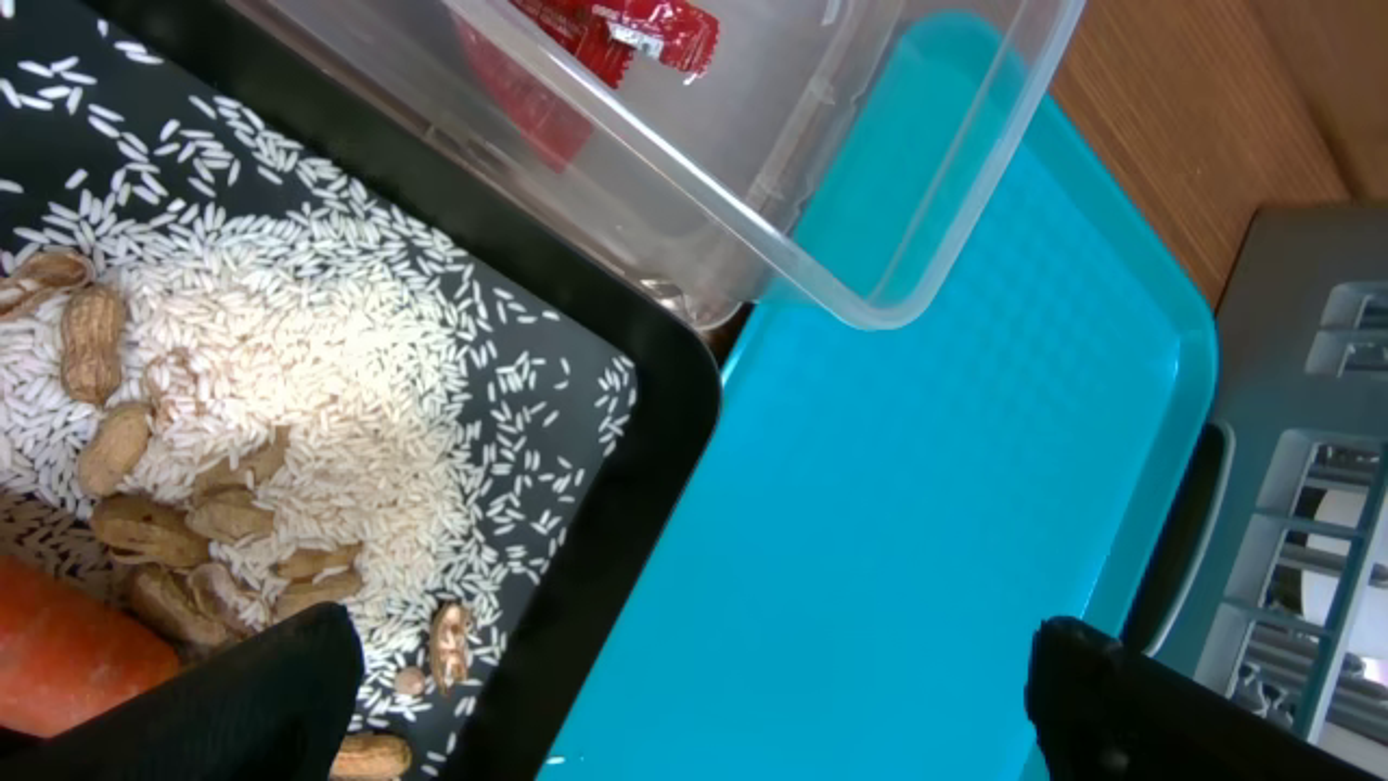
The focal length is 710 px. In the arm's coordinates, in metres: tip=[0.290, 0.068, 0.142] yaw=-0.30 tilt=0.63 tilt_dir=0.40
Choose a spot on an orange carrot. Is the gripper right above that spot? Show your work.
Orange carrot: at (83, 660)
Where the gripper would land: (466, 466)
Error right in the picture ≈ -0.091 m
Error up in the picture ≈ -0.033 m
Picture right, in the arm's axes = (cos(yaw), sin(yaw)) = (cos(-0.30), sin(-0.30)) = (0.955, -0.296)
Picture up, in the arm's axes = (-sin(yaw), cos(yaw)) = (0.296, 0.955)
Move = error right · picture right + error up · picture up = -0.091 · (0.955, -0.296) + (-0.033) · (0.296, 0.955) = (-0.097, -0.005) m
Goal = tip + move = (0.290, 0.068) + (-0.097, -0.005) = (0.193, 0.063) m
Distance to move = √((-0.097)² + (-0.005)²) = 0.097 m
Lined up (within 0.02 m)? 0.097 ≥ 0.02, so no
